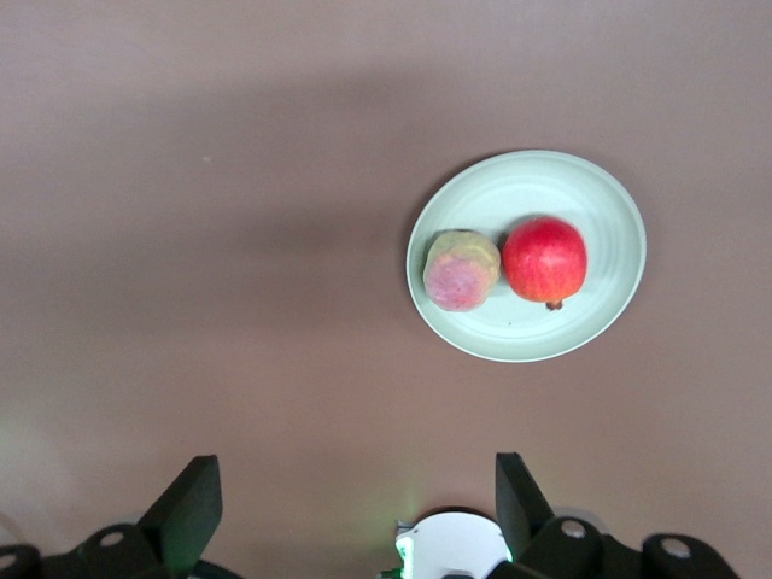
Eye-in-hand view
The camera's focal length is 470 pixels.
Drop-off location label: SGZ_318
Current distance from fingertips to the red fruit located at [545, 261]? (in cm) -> around 30.4 centimeters
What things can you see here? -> A plate, a pomegranate, a peach-like fruit and gripper parts
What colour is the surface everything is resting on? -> It is a brownish-pink colour.
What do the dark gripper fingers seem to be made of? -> They look like black plastic or metal.
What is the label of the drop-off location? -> SGZ_318
